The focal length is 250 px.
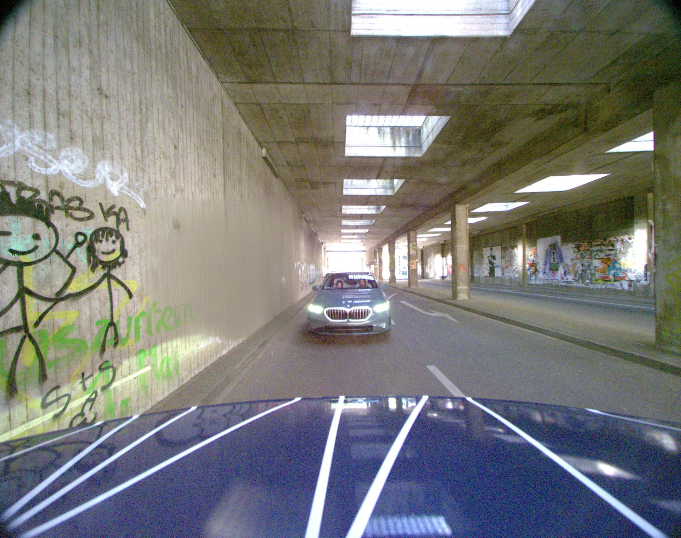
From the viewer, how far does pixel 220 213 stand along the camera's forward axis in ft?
14.5

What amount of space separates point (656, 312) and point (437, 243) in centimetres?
3061

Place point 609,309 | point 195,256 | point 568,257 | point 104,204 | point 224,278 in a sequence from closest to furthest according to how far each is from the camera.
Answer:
point 104,204 → point 195,256 → point 224,278 → point 609,309 → point 568,257

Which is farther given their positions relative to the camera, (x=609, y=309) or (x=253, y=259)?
(x=609, y=309)

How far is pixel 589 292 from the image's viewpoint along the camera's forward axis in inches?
515

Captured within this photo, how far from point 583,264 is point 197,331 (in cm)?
1829

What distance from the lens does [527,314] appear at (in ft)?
25.0

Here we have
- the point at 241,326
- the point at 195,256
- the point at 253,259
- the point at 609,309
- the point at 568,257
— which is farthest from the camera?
the point at 568,257

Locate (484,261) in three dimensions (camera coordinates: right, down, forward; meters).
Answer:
(13.33, -0.70, 22.78)

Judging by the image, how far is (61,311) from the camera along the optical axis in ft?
6.23

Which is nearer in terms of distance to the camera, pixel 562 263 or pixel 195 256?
pixel 195 256

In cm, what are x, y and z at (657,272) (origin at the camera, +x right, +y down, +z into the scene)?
(492, 6, 380)

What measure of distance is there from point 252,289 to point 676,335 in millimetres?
7499

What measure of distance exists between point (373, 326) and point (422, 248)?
36570 mm

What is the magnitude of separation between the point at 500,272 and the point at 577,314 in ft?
45.0

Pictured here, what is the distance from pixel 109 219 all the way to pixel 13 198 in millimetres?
678

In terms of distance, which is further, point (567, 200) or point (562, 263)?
point (562, 263)

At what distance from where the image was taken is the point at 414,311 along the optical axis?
9.39 meters

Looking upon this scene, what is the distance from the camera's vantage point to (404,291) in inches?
656

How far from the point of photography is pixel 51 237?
1842mm

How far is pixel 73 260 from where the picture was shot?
6.52 ft

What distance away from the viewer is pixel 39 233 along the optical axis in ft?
5.81

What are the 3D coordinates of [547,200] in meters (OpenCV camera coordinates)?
(10.28, -3.42, 12.28)
